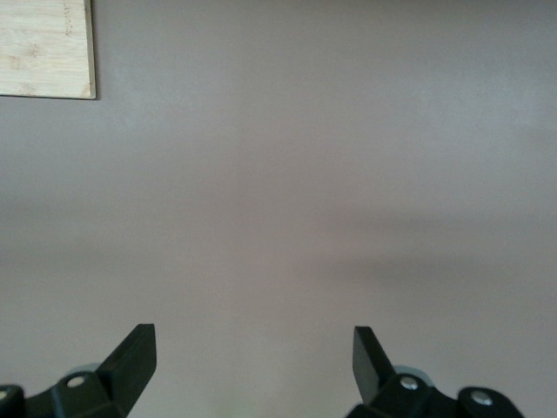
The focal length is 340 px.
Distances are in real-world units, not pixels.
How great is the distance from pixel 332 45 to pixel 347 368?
567 millimetres

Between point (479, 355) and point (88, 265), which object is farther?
point (479, 355)

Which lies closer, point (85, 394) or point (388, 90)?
point (85, 394)

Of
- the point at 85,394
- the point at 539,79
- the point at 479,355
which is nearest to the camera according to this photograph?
the point at 85,394

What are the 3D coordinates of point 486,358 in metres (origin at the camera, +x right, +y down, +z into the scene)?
(0.389, 0.279, 0.629)

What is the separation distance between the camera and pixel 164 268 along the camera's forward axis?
0.590 m

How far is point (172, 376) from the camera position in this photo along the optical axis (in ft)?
2.082

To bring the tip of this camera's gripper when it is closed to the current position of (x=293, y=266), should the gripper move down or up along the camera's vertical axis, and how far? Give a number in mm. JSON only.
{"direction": "down", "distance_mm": 39}

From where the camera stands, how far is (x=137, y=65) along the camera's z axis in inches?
20.60

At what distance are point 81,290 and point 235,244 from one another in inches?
11.48

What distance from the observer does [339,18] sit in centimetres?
51.1

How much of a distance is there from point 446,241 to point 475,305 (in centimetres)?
13.7

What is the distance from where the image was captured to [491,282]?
59.9 centimetres

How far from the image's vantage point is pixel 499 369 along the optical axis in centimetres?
63.4

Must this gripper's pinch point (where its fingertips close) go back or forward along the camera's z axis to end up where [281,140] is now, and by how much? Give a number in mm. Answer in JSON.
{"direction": "forward", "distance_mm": 384}

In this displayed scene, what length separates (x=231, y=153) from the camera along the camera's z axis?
0.552 metres

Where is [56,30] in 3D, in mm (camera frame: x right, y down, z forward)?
(-338, -271, 502)

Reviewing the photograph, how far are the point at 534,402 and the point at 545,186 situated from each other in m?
0.423

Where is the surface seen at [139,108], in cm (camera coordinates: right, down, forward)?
(-22.6, -16.3, 53.7)

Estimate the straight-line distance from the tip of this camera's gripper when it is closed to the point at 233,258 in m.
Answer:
0.430

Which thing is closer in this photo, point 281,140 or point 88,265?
point 281,140

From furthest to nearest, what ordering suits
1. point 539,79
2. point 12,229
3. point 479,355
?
point 479,355, point 12,229, point 539,79

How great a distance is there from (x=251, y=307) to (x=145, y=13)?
509 mm

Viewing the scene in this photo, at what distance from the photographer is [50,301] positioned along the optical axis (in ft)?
1.975

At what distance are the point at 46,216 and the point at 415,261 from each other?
0.643m

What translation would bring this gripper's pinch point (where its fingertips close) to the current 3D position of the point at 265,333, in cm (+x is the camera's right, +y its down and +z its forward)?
(-1.6, 16.7, 45.3)

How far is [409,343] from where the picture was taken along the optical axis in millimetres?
622
